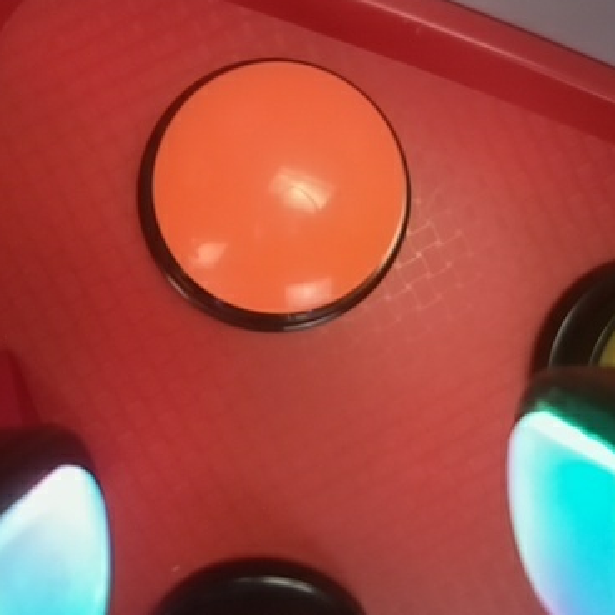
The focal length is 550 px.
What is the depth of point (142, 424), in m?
0.185
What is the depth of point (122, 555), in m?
0.186
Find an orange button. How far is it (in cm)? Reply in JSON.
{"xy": [276, 195], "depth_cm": 15.2}
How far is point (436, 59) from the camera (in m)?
0.186
